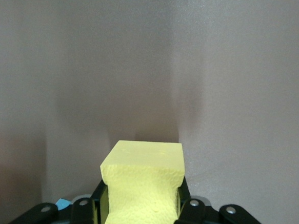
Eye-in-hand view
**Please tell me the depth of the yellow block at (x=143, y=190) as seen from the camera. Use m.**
0.133 m

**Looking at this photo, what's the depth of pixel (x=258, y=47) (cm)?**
18.4 cm

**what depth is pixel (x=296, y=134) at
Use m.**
0.190 m

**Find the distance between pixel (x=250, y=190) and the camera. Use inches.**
7.9 in

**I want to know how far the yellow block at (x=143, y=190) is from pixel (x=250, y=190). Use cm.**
13.3 cm

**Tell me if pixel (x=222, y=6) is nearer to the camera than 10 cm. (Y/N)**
N

